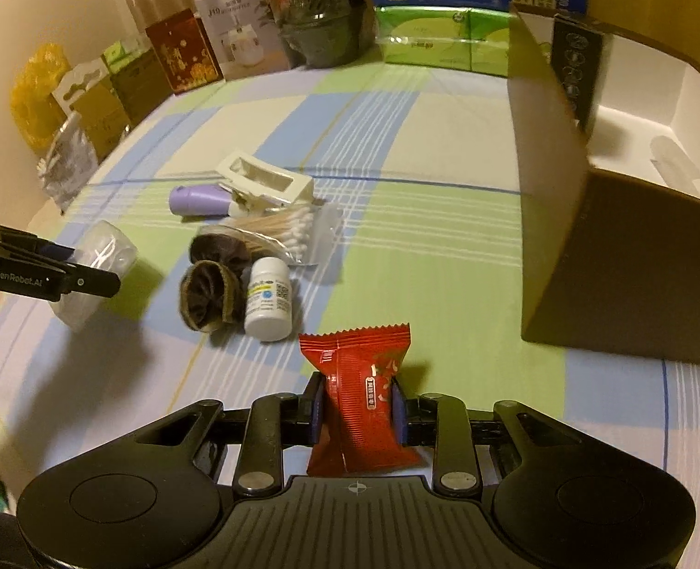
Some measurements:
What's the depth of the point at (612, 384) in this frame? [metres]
Somewhere near 0.145 m.
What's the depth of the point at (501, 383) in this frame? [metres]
Somewhere near 0.163 m.
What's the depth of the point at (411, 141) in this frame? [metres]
Somewhere near 0.300 m.
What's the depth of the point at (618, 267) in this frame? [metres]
Somewhere near 0.104 m.
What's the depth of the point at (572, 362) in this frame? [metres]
Somewhere near 0.159 m.
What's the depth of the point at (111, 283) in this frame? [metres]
Somewhere near 0.199 m.
